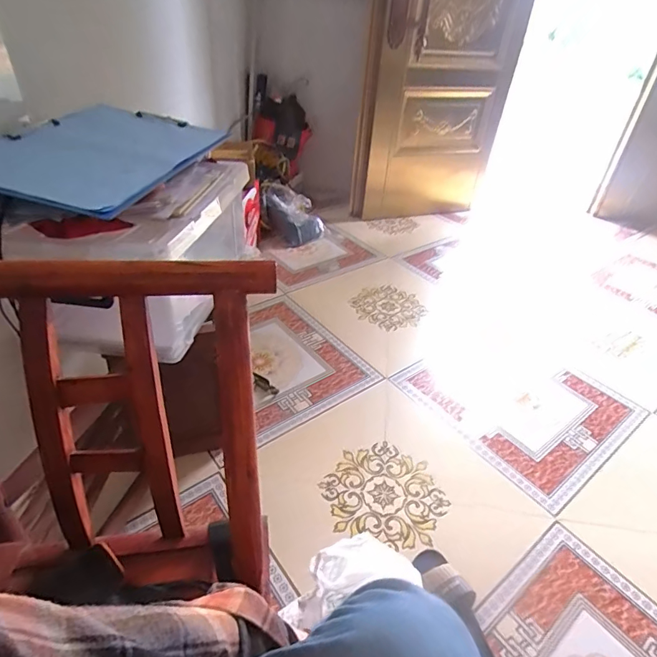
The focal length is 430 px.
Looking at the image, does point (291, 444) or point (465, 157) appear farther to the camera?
point (465, 157)

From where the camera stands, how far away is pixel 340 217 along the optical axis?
2.232m

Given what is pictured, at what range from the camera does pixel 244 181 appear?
2.931ft

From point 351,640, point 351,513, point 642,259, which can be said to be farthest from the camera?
point 642,259

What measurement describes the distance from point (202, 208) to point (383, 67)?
135.9cm

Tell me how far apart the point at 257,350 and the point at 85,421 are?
71.9 cm

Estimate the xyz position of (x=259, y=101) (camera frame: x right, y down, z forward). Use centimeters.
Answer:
(-28.6, -94.0, 180.4)

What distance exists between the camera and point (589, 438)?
1.214 metres

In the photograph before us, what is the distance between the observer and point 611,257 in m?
2.089

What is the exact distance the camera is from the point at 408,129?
1939 mm

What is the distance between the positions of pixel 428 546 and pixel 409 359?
0.596 m

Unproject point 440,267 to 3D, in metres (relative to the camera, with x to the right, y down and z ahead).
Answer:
(0.494, -0.268, 1.920)

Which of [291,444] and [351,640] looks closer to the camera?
[351,640]

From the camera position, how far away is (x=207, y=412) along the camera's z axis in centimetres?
103.5

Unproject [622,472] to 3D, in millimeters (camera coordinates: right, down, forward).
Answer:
(762, 373, 1128)

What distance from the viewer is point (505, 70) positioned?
204.0 cm

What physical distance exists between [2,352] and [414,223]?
70.04 inches

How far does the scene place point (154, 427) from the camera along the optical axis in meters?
0.529

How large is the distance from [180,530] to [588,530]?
0.916m

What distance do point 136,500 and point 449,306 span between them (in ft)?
4.087

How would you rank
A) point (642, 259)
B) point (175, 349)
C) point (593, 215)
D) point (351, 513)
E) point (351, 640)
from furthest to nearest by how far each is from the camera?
point (593, 215) > point (642, 259) > point (351, 513) > point (175, 349) > point (351, 640)

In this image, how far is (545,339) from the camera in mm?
1593

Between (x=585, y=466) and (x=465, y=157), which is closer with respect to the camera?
(x=585, y=466)
